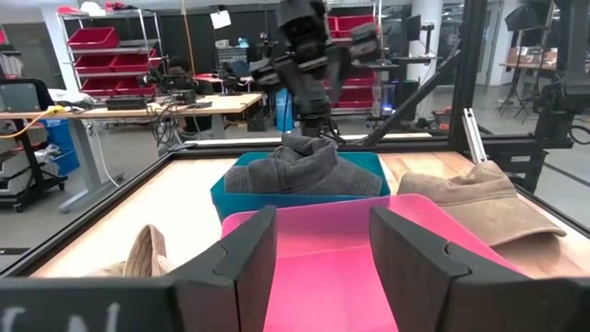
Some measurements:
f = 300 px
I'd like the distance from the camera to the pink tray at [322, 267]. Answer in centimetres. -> 37.2
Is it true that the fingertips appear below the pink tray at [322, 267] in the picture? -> no
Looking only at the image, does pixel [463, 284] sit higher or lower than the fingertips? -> lower
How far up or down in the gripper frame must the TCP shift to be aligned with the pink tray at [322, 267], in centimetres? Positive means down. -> 18.7
